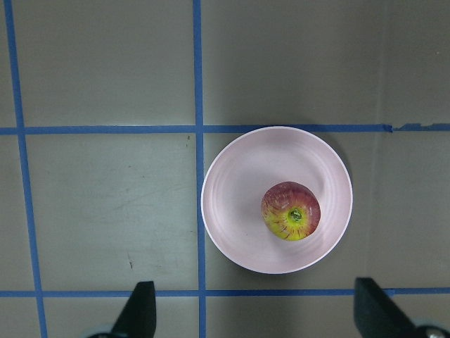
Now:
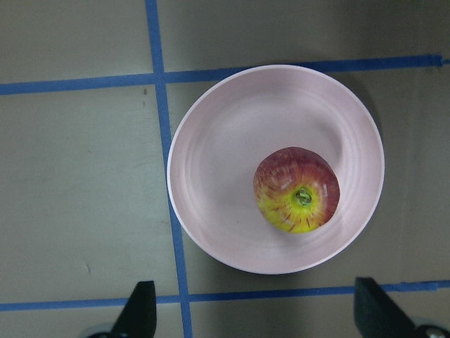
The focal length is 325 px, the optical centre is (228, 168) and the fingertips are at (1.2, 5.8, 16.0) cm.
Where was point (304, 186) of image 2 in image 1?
[297, 207]
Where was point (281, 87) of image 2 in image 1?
[283, 141]
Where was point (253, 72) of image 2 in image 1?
[266, 129]
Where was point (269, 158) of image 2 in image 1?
[273, 188]
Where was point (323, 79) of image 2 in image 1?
[310, 136]
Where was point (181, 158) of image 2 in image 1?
[210, 185]
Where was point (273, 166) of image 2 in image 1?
[276, 193]
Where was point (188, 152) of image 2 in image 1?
[215, 181]
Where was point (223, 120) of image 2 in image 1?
[242, 161]
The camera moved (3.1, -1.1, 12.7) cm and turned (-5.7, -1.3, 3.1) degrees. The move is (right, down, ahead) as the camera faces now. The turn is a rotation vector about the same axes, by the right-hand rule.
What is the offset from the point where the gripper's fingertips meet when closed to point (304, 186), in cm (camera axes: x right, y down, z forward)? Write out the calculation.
Same point in image 1: (297, 207)
Lens distortion: small, but the shift is too small to rely on once the turn is undone
Depth ≈ 25.5 cm
Right of the camera = (x − centre x) × depth / focal length = (304 − 228) × 25.5 / 325 = 6.0 cm
Down from the camera = (y − centre y) × depth / focal length = (186 − 168) × 25.5 / 325 = 1.4 cm
From the fingertips = (right, down, depth) − fingertips = (6.0, 1.4, 25.5) − (1.2, 5.8, 16.0) = (4.8, -4.4, 9.5) cm
Between the fingers? no
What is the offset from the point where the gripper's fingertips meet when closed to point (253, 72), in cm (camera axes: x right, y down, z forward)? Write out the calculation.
Same point in image 1: (266, 129)
Lens distortion: small
Corrected for the turn = (266, 129) rotated by (5.7, 1.3, -3.1) degrees = (271, 93)
Disparity in y = 93 − 72 = 21 px
Pixels from centre = 93 − 168 = -75 px
Depth = (focal length × move down − pixels from centre × move ahead) / disparity = (325 × (-1.1) − (-75) × 12.7) / 21 = (-357.5 − (-952.5)) / 21 = 595 / 21 = 28.3 cm
Right of the camera = (x − centre x) × depth / focal length = (253 − 228) × 28.3 / 325 = 2.2 cm
Down from the camera = (y − centre y) × depth / focal length = (72 − 168) × 28.3 / 325 = -8.4 cm
From the fingertips = (right, down, depth) − fingertips = (2.2, -8.4, 28.3) − (1.2, 5.8, 16.0) = (1.0, -14.2, 12.3) cm
Between the fingers? no
